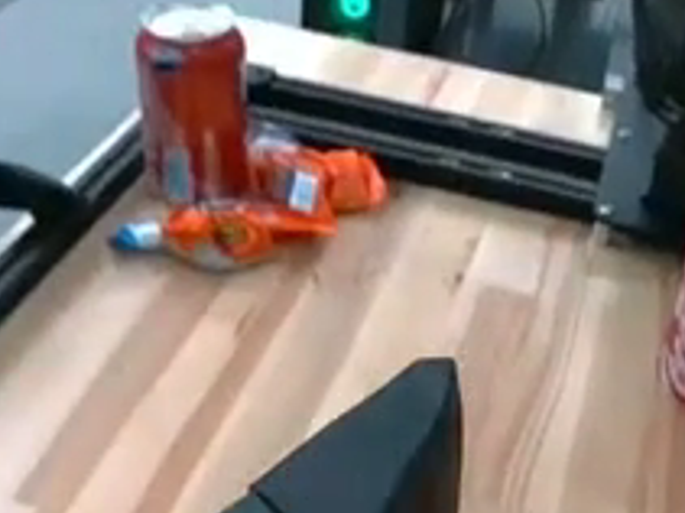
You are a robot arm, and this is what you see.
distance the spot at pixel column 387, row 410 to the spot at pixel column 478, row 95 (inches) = 30.1
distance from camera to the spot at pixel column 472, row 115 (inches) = 31.9
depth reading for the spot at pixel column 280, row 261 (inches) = 26.5
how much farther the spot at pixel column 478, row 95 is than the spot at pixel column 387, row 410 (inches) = 29.3
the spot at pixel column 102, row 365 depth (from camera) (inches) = 23.5
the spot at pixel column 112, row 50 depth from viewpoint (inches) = 105.7
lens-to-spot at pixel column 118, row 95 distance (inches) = 99.0
